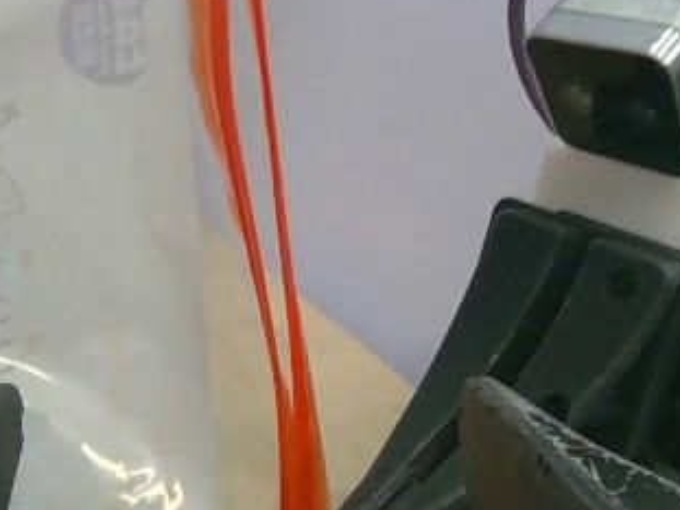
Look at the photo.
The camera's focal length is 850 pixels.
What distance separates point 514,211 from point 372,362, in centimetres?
60.0cm
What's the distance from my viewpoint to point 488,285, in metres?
0.219m
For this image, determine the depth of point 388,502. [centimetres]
19.5cm
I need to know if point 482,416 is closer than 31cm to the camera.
yes
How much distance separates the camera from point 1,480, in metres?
0.131m
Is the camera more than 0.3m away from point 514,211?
no
